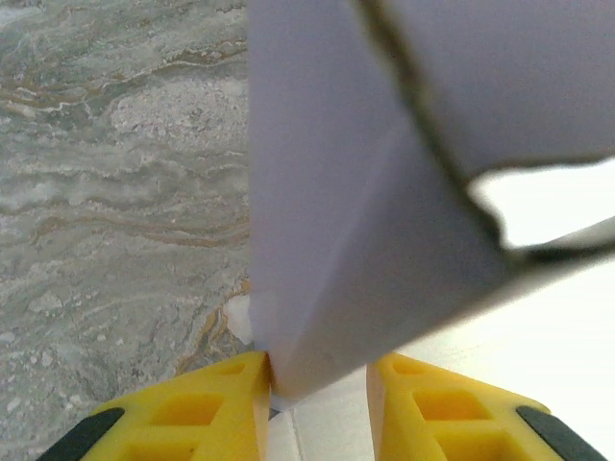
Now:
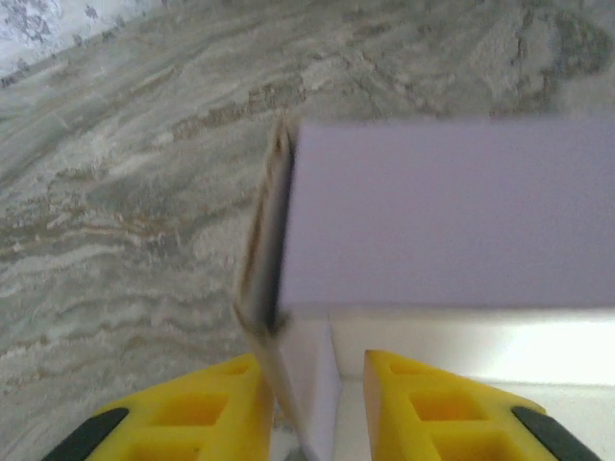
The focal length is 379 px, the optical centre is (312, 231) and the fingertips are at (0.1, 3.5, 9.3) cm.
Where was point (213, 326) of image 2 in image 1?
[153, 200]
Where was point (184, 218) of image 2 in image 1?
[91, 87]
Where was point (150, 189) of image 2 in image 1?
[34, 51]
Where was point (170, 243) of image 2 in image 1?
[78, 114]
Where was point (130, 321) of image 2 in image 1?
[38, 202]
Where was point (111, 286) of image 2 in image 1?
[2, 164]
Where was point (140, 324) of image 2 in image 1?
[54, 204]
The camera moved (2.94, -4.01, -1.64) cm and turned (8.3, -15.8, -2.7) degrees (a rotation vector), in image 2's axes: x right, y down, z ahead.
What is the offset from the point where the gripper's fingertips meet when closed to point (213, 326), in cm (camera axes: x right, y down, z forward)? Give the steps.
Match in image 1: (153, 200)
Lens distortion: small
Without the rotation = (153, 200) rotated by (-8.3, 15.8, 2.7) degrees = (266, 251)
Shift in y = 251 - 326 = -75 px
Pixels from centre = 251 - 231 = 20 px
Depth = (focal length * move down - pixels from centre * move ahead) / shift = (379 * (-4.01) - 20 * (-1.64)) / (-75) = (-1519.79 - (-32.8)) / (-75) = -1486.99 / (-75) = 19.8 cm
Right of the camera = (x - centre x) * depth / focal length = (213 - 312) * 19.8 / 379 = -5.2 cm
Down from the camera = (y - centre y) * depth / focal length = (326 - 231) * 19.8 / 379 = 5.0 cm
From the fingertips = (right, down, depth) - fingertips = (-5.2, 5.0, 19.8) - (0.1, 3.5, 9.3) = (-5.3, 1.5, 10.5) cm
Would the fingertips close on that exact spot? no
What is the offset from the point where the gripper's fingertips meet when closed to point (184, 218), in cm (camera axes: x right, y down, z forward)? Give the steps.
Match in image 1: (91, 87)
Lens distortion: small
Without the rotation = (91, 87) rotated by (-8.3, 15.8, 2.7) degrees = (225, 152)
Shift in y = 152 - 218 = -66 px
Pixels from centre = 152 - 231 = -79 px
Depth = (focal length * move down - pixels from centre * move ahead) / shift = (379 * (-4.01) - (-79) * (-1.64)) / (-66) = (-1519.79 - 129.56) / (-66) = -1649.35 / (-66) = 25.0 cm
Right of the camera = (x - centre x) * depth / focal length = (184 - 312) * 25.0 / 379 = -8.4 cm
Down from the camera = (y - centre y) * depth / focal length = (218 - 231) * 25.0 / 379 = -0.9 cm
From the fingertips = (right, down, depth) - fingertips = (-8.4, -0.9, 25.0) - (0.1, 3.5, 9.3) = (-8.5, -4.4, 15.7) cm
Would the fingertips close on that exact spot? no
